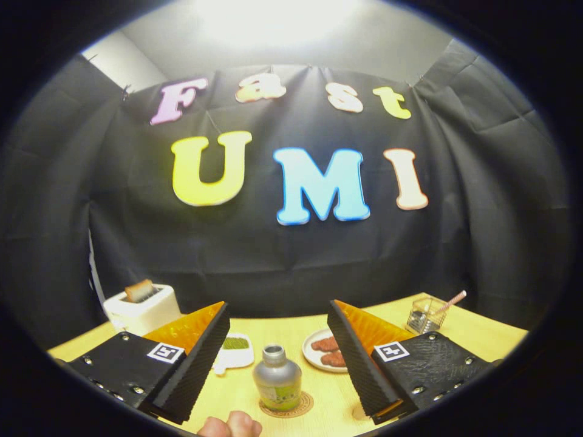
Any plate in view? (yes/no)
Yes.
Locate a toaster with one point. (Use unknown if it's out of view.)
(142, 309)
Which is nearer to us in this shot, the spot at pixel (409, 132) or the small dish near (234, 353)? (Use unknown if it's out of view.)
small dish near (234, 353)
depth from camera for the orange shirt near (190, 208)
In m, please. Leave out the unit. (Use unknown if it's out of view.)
unknown
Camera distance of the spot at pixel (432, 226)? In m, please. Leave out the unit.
0.701
